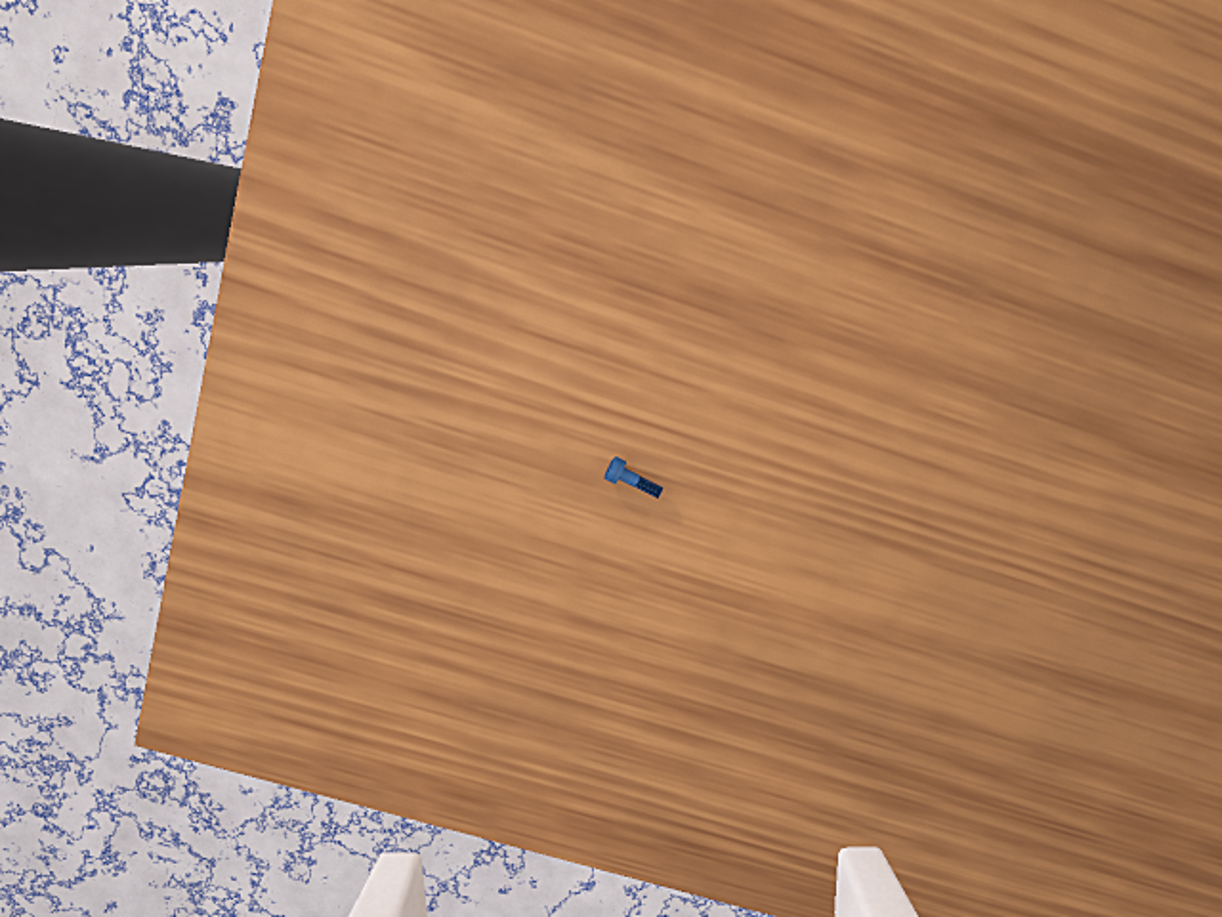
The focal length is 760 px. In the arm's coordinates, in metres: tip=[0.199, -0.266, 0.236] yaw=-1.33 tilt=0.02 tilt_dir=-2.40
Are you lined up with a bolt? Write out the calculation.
Bolt: at (631, 478)
Going straight down, the gripper lands at: (616, 477)
Offset right in the picture ≈ 0.007 m
Offset up in the picture ≈ 0.002 m
Picture right, in the arm's axes = (cos(yaw), sin(yaw)) = (cos(-1.33), sin(-1.33)) = (0.238, -0.971)
Picture up, in the arm's axes = (-sin(yaw), cos(yaw)) = (0.971, 0.238)
Move = offset right * picture right + offset up * picture up = 0.007 * (0.238, -0.971) + 0.002 * (0.971, 0.238) = (0.004, -0.006) m
Target = tip + move = (0.199, -0.266) + (0.004, -0.006) = (0.203, -0.272) m
Distance to move = sqrt(0.004^2 + (-0.006)^2) = 0.007 m
Lined up (within 0.02 m)? 0.007 < 0.02, so yes
